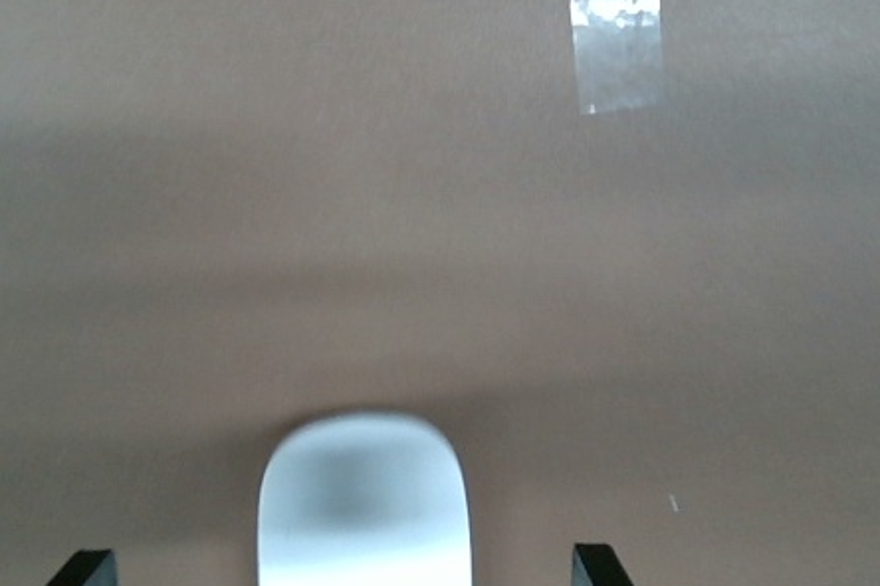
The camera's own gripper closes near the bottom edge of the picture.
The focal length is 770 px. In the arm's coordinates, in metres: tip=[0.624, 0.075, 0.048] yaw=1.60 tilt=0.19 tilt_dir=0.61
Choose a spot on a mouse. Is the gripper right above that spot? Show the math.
Mouse: pixel (365, 571)
Spot straight below the gripper: (340, 457)
Gap right in the picture ≈ 0.005 m
Gap up in the picture ≈ -0.031 m
Picture right, in the arm's axes = (cos(yaw), sin(yaw)) = (cos(1.60), sin(1.60)) = (-0.029, 1.000)
Picture up, in the arm's axes = (-sin(yaw), cos(yaw)) = (-1.000, -0.029)
Move = gap right × picture right + gap up × picture up = 0.005 × (-0.029, 1.000) + (-0.031) × (-1.000, -0.029) = (0.031, 0.006) m
Target = tip + move = (0.624, 0.075) + (0.031, 0.006) = (0.655, 0.081) m
Length of the move = √(0.031² + 0.006²) = 0.032 m
Lined up (within 0.02 m)? 0.032 ≥ 0.02, so no
